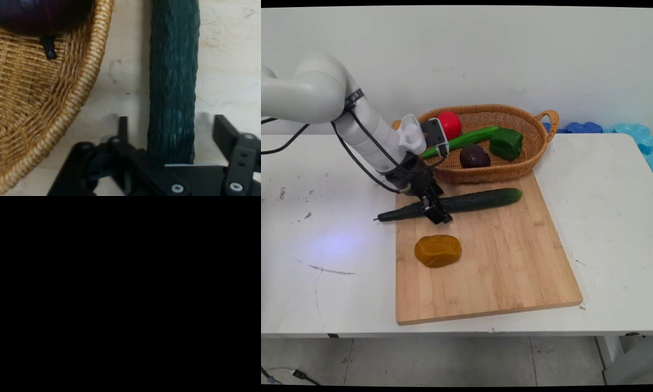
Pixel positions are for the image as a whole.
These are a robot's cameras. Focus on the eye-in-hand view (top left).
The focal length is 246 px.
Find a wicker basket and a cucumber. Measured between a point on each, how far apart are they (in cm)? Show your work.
Wicker basket: at (61, 114), depth ~ 13.9 cm
Cucumber: at (173, 70), depth ~ 18.8 cm
Gap in the image plane ~ 7.8 cm
Depth gap = 18.8 - 13.9 = 4.9 cm
Distance = sqrt(gap in the image plane**2 + depth gap**2) = sqrt(7.8**2 + 4.9**2) = 9.2 cm
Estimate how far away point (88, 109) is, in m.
0.216
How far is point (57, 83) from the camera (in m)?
0.211
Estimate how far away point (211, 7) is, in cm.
22.9
